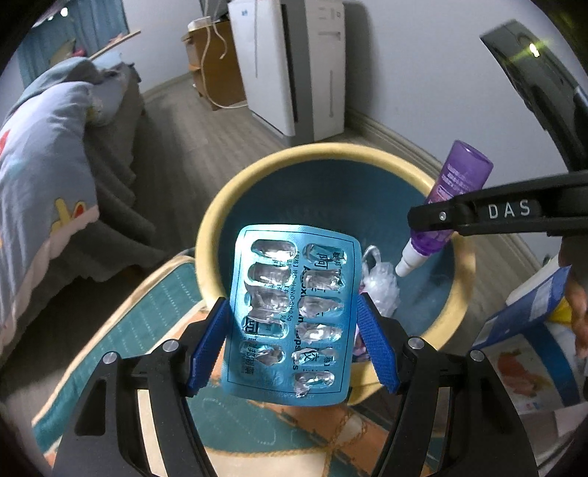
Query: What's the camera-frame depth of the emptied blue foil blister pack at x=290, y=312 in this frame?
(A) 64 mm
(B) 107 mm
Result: (B) 107 mm
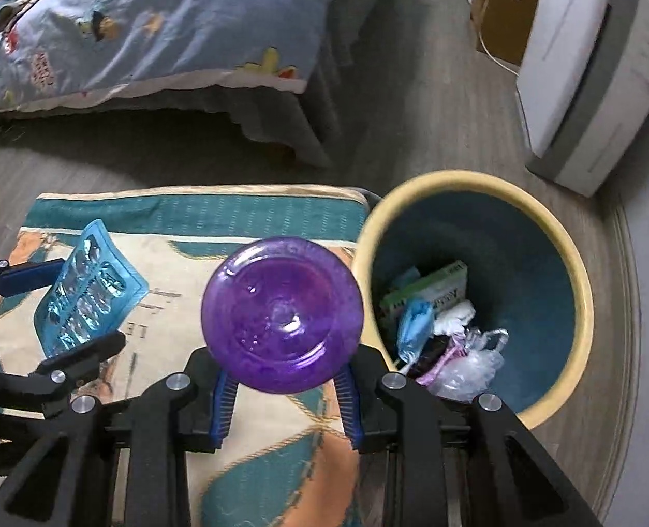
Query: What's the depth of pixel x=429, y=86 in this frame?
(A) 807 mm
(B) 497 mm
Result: (A) 807 mm
